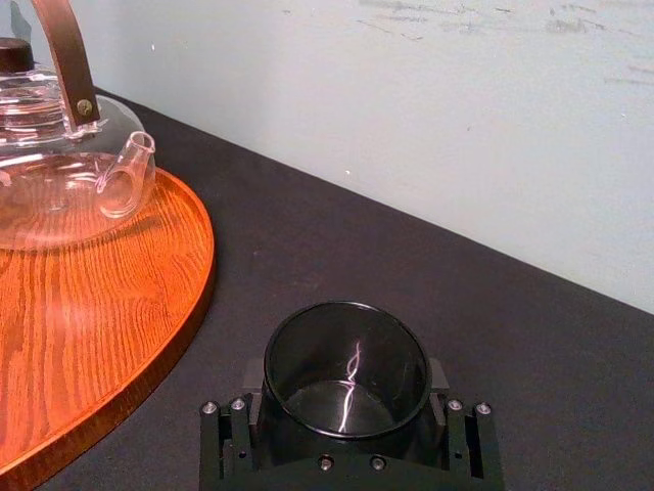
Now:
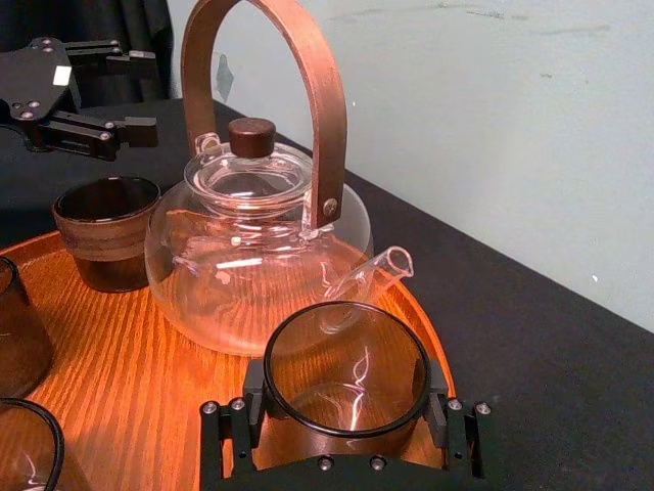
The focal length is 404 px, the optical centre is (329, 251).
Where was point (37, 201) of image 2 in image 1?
out of view
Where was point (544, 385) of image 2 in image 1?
[293, 241]
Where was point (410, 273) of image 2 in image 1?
[152, 150]
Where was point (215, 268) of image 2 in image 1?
out of view
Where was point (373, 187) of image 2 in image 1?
[182, 124]
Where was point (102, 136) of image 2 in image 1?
out of view
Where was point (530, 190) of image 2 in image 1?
[294, 108]
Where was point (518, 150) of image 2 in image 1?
[280, 76]
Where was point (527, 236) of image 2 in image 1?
[300, 147]
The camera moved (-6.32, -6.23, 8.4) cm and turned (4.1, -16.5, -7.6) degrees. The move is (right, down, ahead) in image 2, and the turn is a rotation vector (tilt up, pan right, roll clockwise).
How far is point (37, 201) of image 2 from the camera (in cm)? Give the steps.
In image 1: out of view, so can't triangulate
Estimated depth ≈ 40.6 cm
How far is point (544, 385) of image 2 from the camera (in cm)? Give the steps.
In image 1: (293, 241)
Lens distortion: small
Corrected for the turn = (293, 241) rotated by (-4.1, 16.5, 7.6) degrees = (410, 273)
Parallax in x = 410 − 544 = -134 px
Pixels from centre = 410 − 329 = 81 px
Depth = (focal length × move right − pixels from centre × move ahead) / parallax = (404 × (-6.32) − 81 × 8.4) / (-134) = (-2553.28 − 680.4) / (-134) = -3233.68 / (-134) = 24.1 cm
